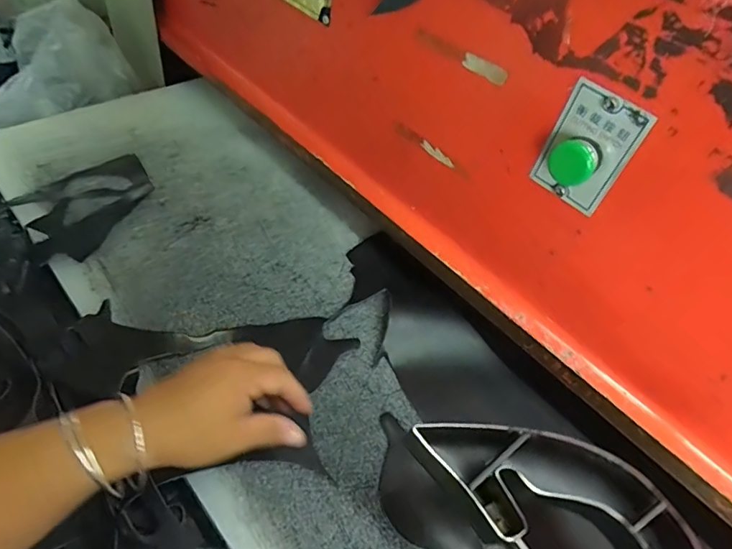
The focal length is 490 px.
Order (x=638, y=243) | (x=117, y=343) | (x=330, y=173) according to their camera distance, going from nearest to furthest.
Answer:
(x=638, y=243)
(x=117, y=343)
(x=330, y=173)

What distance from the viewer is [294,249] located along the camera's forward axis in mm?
580

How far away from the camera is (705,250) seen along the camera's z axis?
0.353 metres

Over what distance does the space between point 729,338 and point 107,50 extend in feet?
2.531

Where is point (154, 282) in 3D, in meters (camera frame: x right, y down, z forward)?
(-0.224, 0.009, 0.516)

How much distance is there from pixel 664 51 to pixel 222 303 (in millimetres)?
431

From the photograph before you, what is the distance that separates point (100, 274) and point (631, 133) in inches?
19.82

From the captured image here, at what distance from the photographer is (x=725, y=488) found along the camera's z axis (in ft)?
1.323

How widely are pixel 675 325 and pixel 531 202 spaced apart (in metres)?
0.149

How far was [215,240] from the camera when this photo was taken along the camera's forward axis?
567 mm

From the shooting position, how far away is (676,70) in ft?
1.021

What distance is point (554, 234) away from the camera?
0.433 m

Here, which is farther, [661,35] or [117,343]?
[117,343]

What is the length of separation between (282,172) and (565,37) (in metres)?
0.393

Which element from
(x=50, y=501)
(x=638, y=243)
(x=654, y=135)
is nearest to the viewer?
(x=50, y=501)

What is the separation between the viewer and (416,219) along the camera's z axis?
535 millimetres

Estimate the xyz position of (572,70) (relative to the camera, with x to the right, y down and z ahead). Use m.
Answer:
(0.148, -0.146, 0.355)

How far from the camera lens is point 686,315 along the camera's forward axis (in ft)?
1.250

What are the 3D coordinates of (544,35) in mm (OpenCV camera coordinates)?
(130, -173, 360)

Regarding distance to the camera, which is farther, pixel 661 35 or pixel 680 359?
pixel 680 359

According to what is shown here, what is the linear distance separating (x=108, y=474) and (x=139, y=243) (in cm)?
29.5

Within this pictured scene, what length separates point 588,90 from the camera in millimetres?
357

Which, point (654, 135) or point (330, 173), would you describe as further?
point (330, 173)
